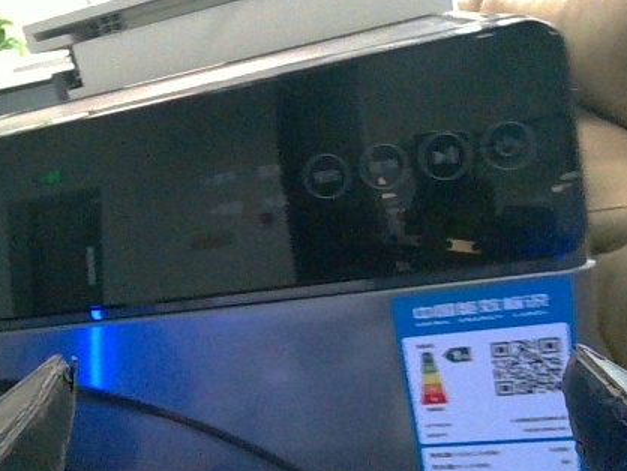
Operator: Is the surface at <302, 185> located more distant from the camera compared to the white slab near <254, 0>?
(1) No
(2) Yes
Robot: (1)
Operator: Guess how far the surface at <485, 366> is from the lens.
(1) 11.8 cm
(2) 25.4 cm
Robot: (2)
Operator: Which of the blue-white label near <494, 422> and the surface at <152, 35> is the camera farther from?
(1) the blue-white label near <494, 422>
(2) the surface at <152, 35>
Robot: (2)
